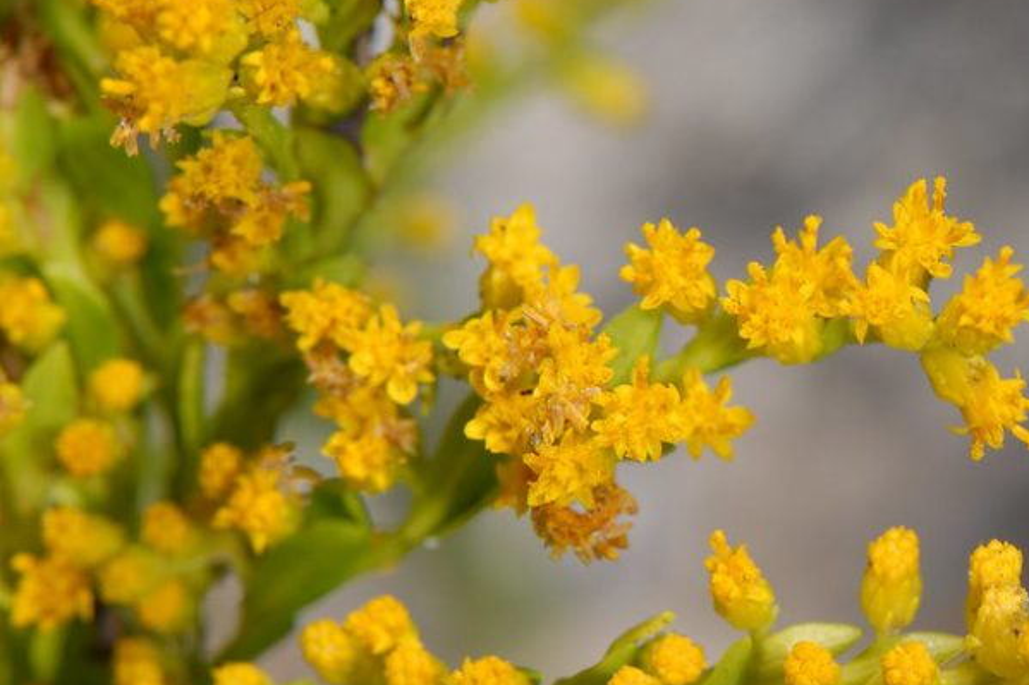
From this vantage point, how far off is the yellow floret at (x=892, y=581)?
About 14 centimeters
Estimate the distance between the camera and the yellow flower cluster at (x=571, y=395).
About 13 centimeters
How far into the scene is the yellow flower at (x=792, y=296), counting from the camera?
About 14 centimeters
